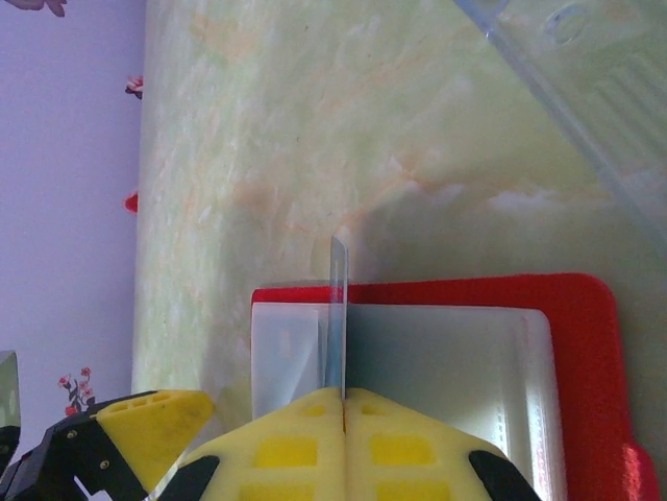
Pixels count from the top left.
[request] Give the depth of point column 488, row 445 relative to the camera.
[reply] 66 mm
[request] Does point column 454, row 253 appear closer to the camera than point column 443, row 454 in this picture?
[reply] no
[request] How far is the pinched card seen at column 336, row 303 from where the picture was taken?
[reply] 134 mm
